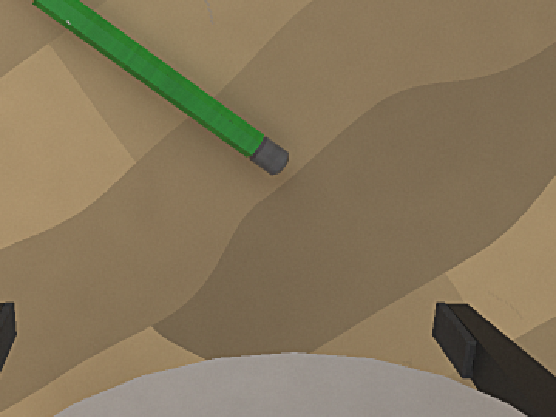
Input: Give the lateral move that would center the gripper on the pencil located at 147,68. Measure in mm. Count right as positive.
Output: -17
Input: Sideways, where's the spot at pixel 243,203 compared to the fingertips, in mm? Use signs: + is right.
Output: 8
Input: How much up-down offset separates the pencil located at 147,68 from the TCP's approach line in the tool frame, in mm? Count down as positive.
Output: -45
